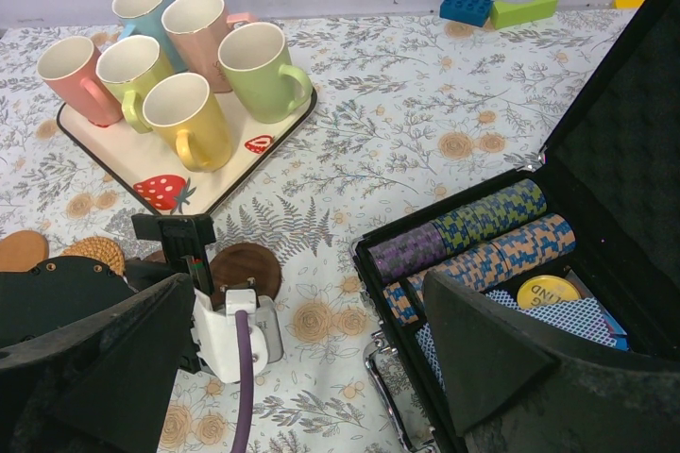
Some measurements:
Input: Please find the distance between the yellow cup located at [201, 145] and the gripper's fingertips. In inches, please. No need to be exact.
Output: 14 in.
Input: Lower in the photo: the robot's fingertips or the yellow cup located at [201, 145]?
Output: The robot's fingertips.
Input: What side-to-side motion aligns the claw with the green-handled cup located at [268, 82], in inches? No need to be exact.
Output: Left: 2 in.
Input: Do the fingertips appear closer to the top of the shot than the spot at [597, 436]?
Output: Yes.
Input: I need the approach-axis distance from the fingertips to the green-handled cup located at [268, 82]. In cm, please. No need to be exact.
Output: 35 cm.
